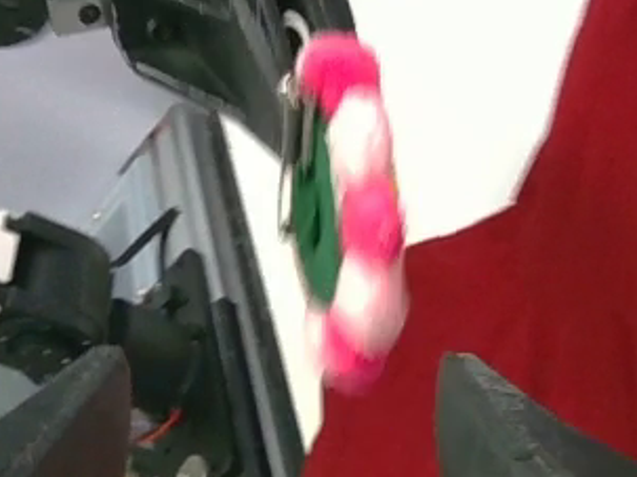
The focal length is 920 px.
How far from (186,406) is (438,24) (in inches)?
11.13

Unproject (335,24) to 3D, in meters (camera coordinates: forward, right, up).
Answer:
(0.195, 0.003, 0.045)

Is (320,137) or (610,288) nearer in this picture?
(320,137)

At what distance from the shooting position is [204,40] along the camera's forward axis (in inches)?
8.64

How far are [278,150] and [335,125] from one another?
0.121 feet

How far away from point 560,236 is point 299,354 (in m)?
0.184

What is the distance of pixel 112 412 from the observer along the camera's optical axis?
0.436 feet

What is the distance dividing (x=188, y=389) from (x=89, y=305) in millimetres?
92

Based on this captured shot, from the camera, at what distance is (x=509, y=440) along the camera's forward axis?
0.335 feet

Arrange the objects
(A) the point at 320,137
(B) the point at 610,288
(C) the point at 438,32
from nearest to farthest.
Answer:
(A) the point at 320,137, (B) the point at 610,288, (C) the point at 438,32

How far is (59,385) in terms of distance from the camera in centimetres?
12.2

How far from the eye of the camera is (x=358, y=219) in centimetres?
14.6

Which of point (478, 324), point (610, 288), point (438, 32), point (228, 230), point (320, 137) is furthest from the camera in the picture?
point (228, 230)

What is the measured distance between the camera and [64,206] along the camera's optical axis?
84.3 centimetres

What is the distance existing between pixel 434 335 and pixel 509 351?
53 mm

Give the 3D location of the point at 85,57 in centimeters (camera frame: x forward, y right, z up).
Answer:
(75.6, -19.4, 15.0)

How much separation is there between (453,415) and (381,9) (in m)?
0.512

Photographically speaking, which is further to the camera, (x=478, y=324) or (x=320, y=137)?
(x=478, y=324)

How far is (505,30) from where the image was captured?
503mm

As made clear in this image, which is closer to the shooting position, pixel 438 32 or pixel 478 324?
pixel 478 324

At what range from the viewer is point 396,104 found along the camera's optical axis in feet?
1.811

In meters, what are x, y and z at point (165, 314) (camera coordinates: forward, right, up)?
(0.640, -0.108, -0.053)

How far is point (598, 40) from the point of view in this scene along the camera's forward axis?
42.3 centimetres
